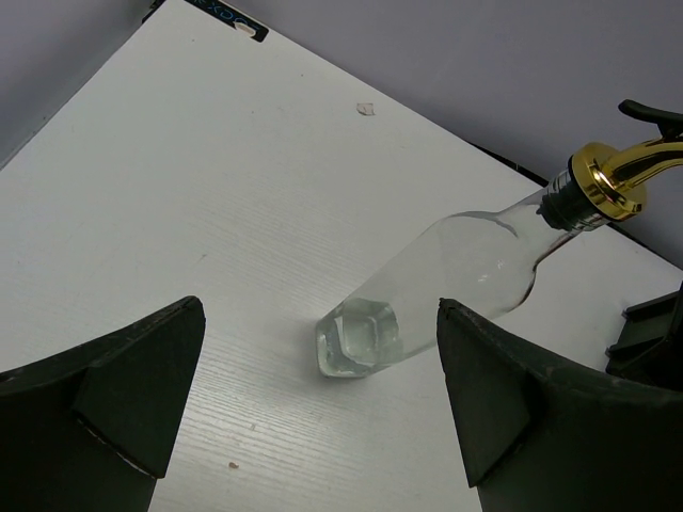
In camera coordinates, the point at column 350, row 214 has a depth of 45 cm.
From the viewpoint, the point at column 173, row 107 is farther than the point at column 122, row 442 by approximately 33 cm.
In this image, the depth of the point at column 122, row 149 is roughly 38 cm.
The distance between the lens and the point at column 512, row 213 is 20 cm.
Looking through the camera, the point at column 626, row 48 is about 50 cm away.
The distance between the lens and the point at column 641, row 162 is 16 cm.
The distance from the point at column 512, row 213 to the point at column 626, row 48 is 46 cm.
